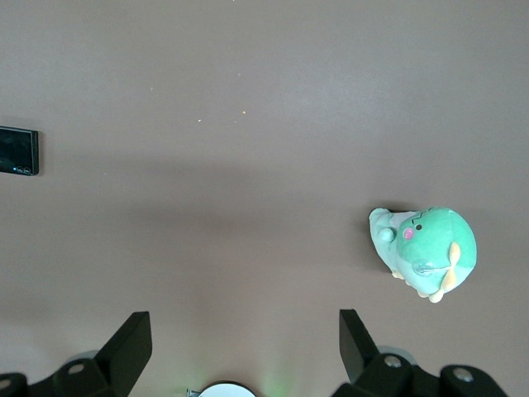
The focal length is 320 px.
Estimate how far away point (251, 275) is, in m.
0.627
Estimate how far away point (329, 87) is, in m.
0.544
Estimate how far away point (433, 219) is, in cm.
43.3
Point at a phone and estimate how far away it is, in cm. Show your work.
Position in the image: (19, 144)
Edges: (19, 128), (19, 174)
Size in the image = 174 − 128 = 46 px
Real size ≈ 8.3 cm
Depth = focal length × real size / size in the image = 320 × 8.3 / 46 = 57.7 cm
